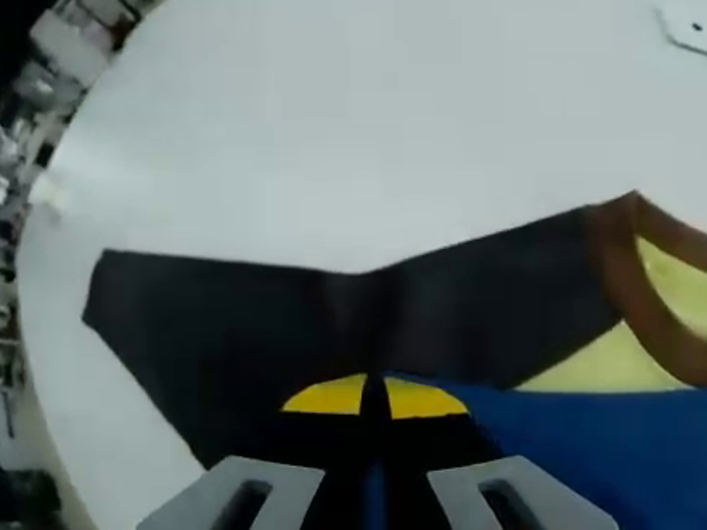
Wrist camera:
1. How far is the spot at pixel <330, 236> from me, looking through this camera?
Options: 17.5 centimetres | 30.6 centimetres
17.5 centimetres
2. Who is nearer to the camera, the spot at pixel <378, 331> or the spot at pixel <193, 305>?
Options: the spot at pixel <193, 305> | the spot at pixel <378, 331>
the spot at pixel <378, 331>
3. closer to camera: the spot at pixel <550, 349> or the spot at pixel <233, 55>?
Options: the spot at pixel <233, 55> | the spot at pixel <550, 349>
the spot at pixel <550, 349>
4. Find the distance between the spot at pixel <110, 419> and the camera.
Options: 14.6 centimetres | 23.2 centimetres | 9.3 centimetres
23.2 centimetres
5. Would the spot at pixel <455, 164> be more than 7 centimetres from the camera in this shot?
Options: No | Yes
Yes
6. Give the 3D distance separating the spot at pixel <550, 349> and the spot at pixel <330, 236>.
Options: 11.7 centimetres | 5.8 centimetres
11.7 centimetres
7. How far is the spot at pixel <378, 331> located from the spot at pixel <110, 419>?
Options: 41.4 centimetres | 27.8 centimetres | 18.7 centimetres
27.8 centimetres
